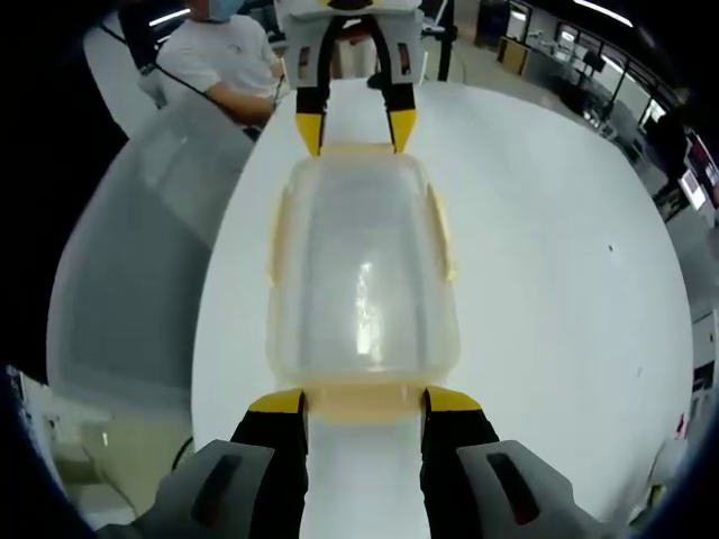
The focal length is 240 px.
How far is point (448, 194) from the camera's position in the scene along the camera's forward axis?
263 millimetres

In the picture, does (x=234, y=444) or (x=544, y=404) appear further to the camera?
(x=544, y=404)

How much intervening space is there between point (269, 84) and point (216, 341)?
33.86 inches

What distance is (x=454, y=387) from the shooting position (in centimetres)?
18.0

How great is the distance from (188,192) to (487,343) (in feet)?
1.30

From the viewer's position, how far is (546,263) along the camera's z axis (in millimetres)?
221

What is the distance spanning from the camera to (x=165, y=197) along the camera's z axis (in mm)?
211

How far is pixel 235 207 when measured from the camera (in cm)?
27.6

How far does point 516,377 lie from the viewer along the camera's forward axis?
0.18m

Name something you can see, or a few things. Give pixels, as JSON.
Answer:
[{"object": "white shirt", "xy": [219, 62]}, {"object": "container", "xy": [362, 270]}]

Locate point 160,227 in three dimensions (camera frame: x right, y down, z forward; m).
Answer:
(-0.246, -0.060, 0.207)

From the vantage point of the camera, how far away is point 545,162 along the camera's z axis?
298 mm

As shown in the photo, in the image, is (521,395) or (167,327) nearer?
(521,395)

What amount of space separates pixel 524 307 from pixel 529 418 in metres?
0.12

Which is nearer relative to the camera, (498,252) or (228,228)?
(498,252)

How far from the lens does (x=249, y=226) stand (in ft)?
0.85

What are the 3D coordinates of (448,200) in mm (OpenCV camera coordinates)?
(102, -90, 259)

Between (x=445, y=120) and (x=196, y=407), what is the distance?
1.798ft
